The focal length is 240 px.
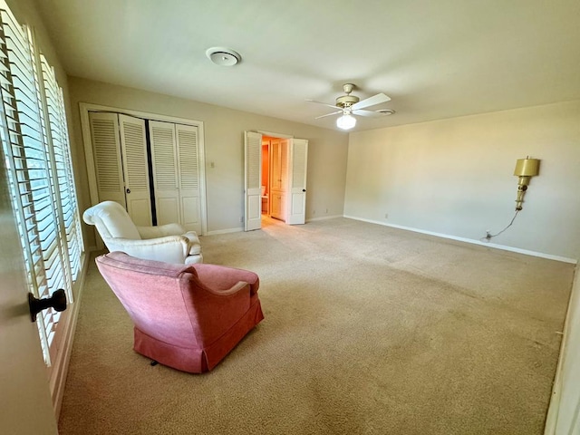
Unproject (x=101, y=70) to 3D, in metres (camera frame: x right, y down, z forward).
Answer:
(-2.40, -1.88, 3.03)

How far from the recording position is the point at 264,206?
25.3 feet

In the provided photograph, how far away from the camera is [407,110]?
433 centimetres

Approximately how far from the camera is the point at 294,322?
2.11m

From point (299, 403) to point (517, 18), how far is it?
315 cm

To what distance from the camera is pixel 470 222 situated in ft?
15.5

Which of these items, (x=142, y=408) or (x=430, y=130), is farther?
(x=430, y=130)

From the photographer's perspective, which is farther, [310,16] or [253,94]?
[253,94]

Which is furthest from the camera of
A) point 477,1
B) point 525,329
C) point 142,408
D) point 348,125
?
point 348,125

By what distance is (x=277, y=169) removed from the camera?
245 inches

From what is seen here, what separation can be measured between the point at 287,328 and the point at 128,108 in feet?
13.0

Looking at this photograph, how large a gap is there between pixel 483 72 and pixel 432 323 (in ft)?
9.35

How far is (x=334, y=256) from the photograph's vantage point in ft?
12.4

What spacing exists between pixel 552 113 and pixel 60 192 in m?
6.44

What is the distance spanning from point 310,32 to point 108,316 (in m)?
3.11

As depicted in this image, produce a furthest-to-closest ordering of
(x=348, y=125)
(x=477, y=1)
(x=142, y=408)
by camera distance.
(x=348, y=125), (x=477, y=1), (x=142, y=408)

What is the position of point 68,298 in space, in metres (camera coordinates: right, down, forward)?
(-1.62, 0.59, 1.73)

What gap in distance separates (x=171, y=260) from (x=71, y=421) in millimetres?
1211

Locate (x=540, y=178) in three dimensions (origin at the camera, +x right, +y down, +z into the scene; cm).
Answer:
(414, -65, 392)

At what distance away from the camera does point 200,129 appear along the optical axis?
4.34m

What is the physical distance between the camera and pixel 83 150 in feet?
11.1

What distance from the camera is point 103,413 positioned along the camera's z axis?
4.24ft

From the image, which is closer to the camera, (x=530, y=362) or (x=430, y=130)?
(x=530, y=362)
